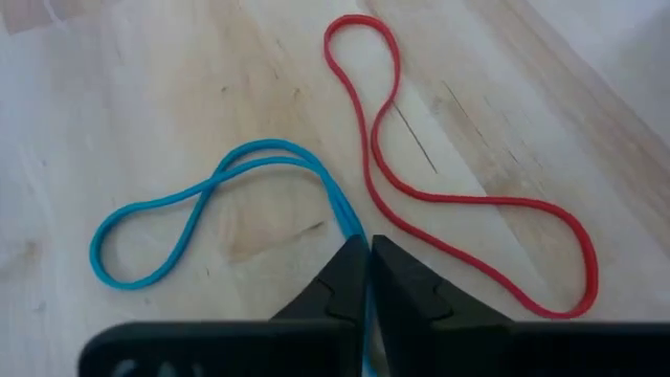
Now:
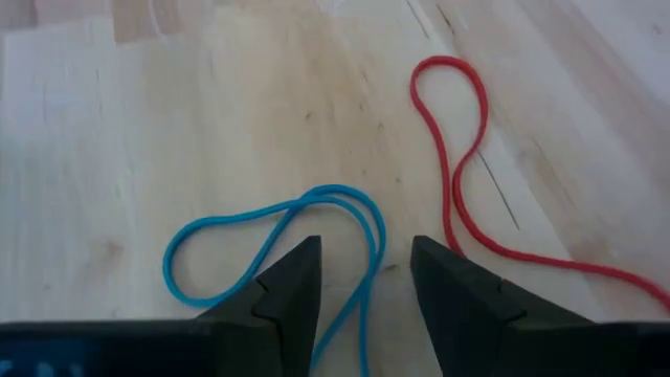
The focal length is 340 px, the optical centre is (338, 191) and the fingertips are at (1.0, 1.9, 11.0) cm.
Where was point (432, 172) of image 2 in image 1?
[351, 129]
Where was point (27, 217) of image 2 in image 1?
out of view
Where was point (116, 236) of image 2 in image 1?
[34, 231]
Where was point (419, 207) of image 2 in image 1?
[340, 165]
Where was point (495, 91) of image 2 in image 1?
[408, 45]
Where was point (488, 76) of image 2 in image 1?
[400, 31]
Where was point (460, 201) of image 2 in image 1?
[379, 155]
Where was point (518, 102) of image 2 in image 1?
[433, 50]
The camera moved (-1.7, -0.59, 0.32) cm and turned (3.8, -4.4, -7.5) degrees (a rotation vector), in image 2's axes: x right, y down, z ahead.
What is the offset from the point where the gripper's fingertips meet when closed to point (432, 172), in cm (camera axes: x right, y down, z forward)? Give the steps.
Same point in image 1: (351, 129)
Lens distortion: small
Without the rotation = (351, 129) rotated by (-3.8, 4.4, 7.5) degrees = (383, 156)
Shift in x = 383 - 432 = -49 px
Pixels from centre = 383 - 338 = 45 px
Depth = (focal length * move right - pixels from centre * move ahead) / shift = (340 * (-1.7) - 45 * 0.32) / (-49) = (-578 - 14.4) / (-49) = -592.4 / (-49) = 12.1 cm
Right of the camera = (x - centre x) * depth / focal length = (432 - 338) * 12.1 / 340 = 3.3 cm
Down from the camera = (y - centre y) * depth / focal length = (172 - 191) * 12.1 / 340 = -0.7 cm
From the fingertips = (right, down, depth) - fingertips = (3.3, -0.7, 12.1) - (1.0, 1.9, 11.0) = (2.3, -2.6, 1.1) cm
Between the fingers? no
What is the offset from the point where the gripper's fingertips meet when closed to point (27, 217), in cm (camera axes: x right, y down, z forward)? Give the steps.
Same point in image 1: out of view, so can't triangulate
Depth: about 11.2 cm
Right of the camera: about -10.4 cm
Down from the camera: about 0.8 cm
From the fingertips = (right, down, depth) - fingertips = (-10.4, 0.8, 11.2) - (1.0, 1.9, 11.0) = (-11.4, -1.1, 0.2) cm
Between the fingers? no
